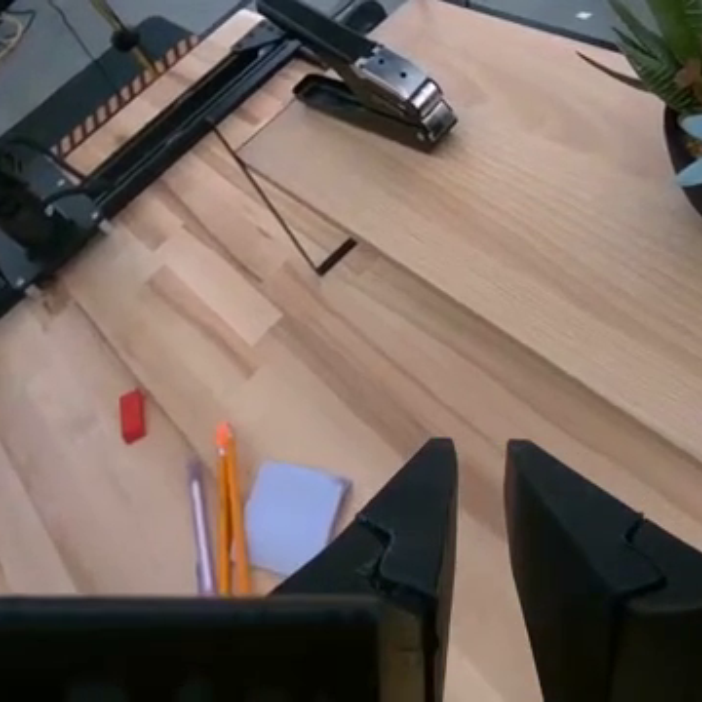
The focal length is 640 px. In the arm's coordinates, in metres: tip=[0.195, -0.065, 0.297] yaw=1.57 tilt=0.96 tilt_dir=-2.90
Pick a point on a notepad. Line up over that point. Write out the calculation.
Notepad: at (295, 504)
Where the gripper would land: (620, 666)
Error right in the image ≈ -0.213 m
Error up in the image ≈ 0.115 m
Image right, in the arm's axes = (cos(yaw), sin(yaw)) = (cos(1.57), sin(1.57)) = (0.001, 1.000)
Image up, in the arm's axes = (-sin(yaw), cos(yaw)) = (-1.000, 0.001)
Move = error right × image right + error up × image up = -0.213 × (0.001, 1.000) + 0.115 × (-1.000, 0.001) = (-0.115, -0.213) m
New position = tip + move = (0.195, -0.065) + (-0.115, -0.213) = (0.080, -0.278) m
Length of the move = √((-0.115)² + (-0.213)²) = 0.242 m
Already lined up (within 0.02 m)? 0.242 ≥ 0.02, so no
